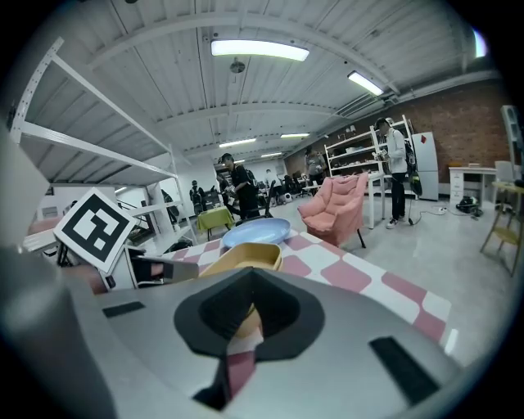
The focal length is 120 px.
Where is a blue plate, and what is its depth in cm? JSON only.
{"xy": [264, 230], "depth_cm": 49.6}
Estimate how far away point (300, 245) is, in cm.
33.1
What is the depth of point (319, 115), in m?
3.244
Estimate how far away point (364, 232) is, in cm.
149.4
